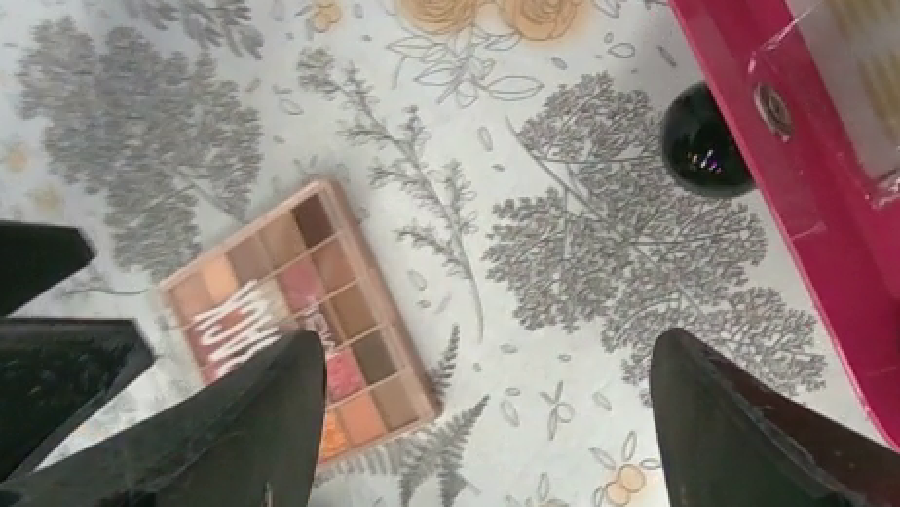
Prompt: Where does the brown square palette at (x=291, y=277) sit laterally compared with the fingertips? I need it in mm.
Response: 79 millimetres to the left

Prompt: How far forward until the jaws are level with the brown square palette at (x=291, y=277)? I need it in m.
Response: 0.121 metres

